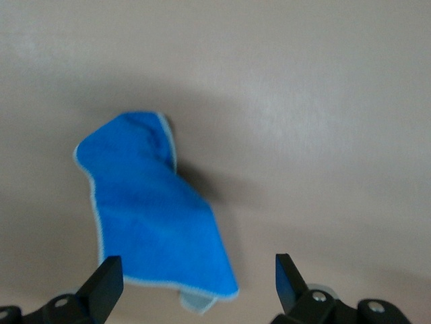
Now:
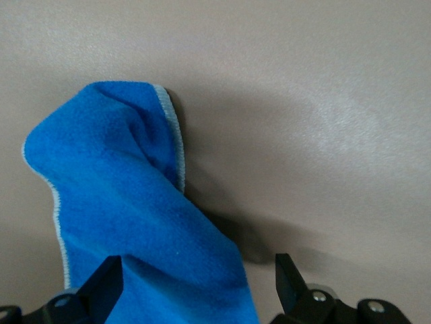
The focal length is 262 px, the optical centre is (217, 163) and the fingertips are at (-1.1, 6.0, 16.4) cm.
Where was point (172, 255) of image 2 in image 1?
[174, 210]
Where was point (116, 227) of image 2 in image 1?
[138, 197]
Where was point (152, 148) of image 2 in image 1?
[158, 150]
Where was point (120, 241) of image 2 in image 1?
[142, 206]
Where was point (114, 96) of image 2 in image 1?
[136, 121]
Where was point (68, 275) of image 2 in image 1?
[101, 233]
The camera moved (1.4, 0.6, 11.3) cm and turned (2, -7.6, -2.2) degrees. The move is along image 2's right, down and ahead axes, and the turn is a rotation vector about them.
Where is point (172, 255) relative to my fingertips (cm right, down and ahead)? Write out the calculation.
Match in image 1: (174, 210)
Lens distortion: small
With the camera's turn undone = (174, 210) rotated by (-2, 7.6, 2.2) degrees = (207, 218)
Shift in y = 218 − 255 = -37 px
Pixels from centre = 218 − 163 = 55 px
Depth = (focal length × move down − pixels from centre × move ahead) / shift = (262 × 0.6 − 55 × 11.3) / (-37) = (157.2 − 621.5) / (-37) = -464.3 / (-37) = 12.5 cm
Right of the camera = (x − centre x) × depth / focal length = (172 − 217) × 12.5 / 262 = -2.1 cm
Down from the camera = (y − centre y) × depth / focal length = (255 − 163) × 12.5 / 262 = 4.4 cm
Offset = (right, down, depth) − fingertips = (-2.1, 4.4, 12.5) − (-1.1, 6.0, 16.4) = (-1.0, -1.6, -3.9) cm
Between the fingers? no
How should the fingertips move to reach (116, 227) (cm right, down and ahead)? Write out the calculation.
Match in image 1: (138, 197)
Lens distortion: small
With the camera's turn undone = (138, 197) rotated by (-2, 7.6, 2.2) degrees = (173, 203)
Shift in x = 173 − 116 = 57 px
Pixels from centre = 173 − 217 = -44 px
Depth = (focal length × move right − pixels from centre × move ahead) / shift = (262 × 1.4 − (-44) × 11.3) / 57 = (366.8 − (-497.2)) / 57 = 864 / 57 = 15.2 cm
Right of the camera = (x − centre x) × depth / focal length = (116 − 217) × 15.2 / 262 = -5.9 cm
Down from the camera = (y − centre y) × depth / focal length = (227 − 163) × 15.2 / 262 = 3.7 cm
Offset = (right, down, depth) − fingertips = (-5.9, 3.7, 15.2) − (-1.1, 6.0, 16.4) = (-4.8, -2.3, -1.2) cm
Between the fingers? no
